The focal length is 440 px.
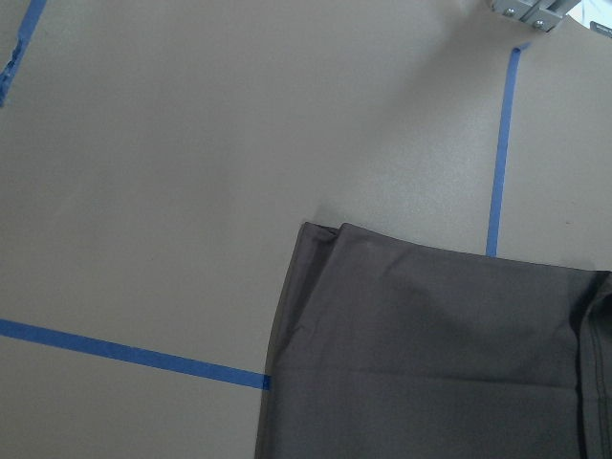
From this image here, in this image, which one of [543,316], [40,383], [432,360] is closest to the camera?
[40,383]

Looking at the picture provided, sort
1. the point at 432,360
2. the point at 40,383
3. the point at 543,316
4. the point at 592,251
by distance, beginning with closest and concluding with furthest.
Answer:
the point at 40,383 → the point at 432,360 → the point at 543,316 → the point at 592,251

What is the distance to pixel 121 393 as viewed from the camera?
0.961 ft

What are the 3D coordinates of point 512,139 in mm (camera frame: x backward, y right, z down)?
(-406, 188, -85)

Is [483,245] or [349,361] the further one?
[483,245]

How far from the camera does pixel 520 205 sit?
1.293 ft

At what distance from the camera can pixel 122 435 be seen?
0.945ft

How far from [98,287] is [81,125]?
0.118 m

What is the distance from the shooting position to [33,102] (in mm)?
317

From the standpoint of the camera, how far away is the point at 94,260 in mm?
306

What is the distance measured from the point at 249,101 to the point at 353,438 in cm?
26.7

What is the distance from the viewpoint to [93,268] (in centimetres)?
30.4

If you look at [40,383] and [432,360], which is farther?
[432,360]

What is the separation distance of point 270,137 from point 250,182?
41 millimetres

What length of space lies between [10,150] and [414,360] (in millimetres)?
329

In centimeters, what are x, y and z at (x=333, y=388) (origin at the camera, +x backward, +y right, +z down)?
(-32.2, 1.9, 11.3)

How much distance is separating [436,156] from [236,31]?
19.8 centimetres

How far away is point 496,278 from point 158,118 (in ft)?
0.988

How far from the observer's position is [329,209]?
1.156ft

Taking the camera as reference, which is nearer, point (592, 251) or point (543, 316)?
point (543, 316)

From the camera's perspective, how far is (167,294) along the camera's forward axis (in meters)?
0.312

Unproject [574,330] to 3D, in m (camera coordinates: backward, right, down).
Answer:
(-0.379, 0.229, 0.084)

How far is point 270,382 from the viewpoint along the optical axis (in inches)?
12.39
